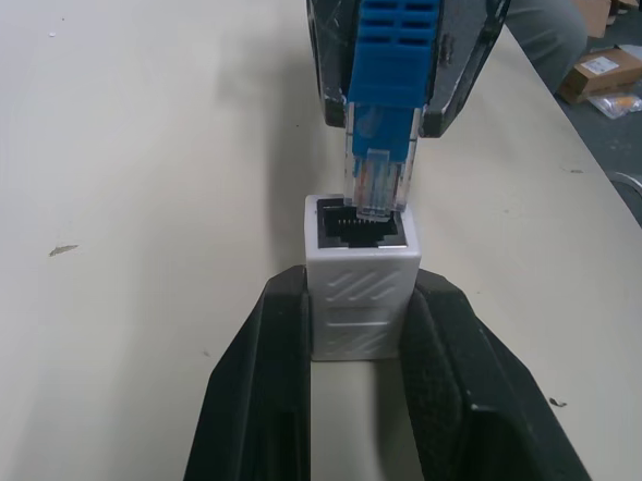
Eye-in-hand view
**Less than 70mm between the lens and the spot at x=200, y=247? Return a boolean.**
false

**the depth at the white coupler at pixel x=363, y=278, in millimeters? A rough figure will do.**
80

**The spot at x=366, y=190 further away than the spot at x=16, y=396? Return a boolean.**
false

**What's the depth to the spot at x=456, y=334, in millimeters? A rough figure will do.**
68

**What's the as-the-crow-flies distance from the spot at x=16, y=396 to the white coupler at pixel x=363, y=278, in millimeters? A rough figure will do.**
88

